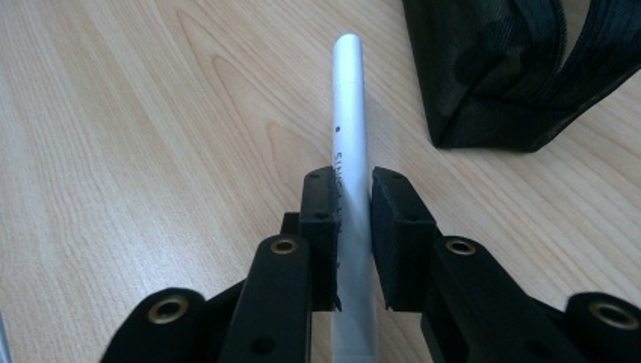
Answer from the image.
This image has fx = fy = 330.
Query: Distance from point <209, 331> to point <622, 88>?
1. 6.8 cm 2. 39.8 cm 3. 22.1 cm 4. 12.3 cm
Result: 3
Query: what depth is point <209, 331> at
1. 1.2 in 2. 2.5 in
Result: 2
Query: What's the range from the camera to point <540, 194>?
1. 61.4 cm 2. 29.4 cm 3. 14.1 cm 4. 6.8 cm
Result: 3
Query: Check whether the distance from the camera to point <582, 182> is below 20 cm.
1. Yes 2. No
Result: 1
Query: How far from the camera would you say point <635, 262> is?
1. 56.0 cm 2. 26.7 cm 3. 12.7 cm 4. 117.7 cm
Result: 3
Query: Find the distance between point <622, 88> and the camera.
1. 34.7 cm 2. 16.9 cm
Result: 2
